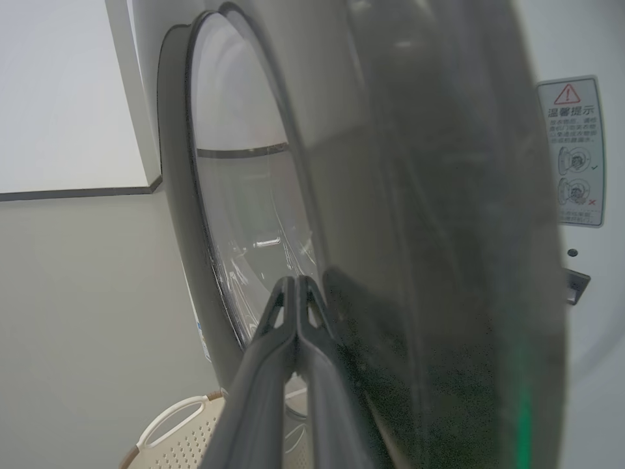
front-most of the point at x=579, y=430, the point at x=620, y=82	the point at x=620, y=82
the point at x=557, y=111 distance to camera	6.1 inches
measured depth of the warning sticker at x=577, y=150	6.1 inches
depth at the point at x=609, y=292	6.4 inches
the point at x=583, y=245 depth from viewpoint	6.7 inches
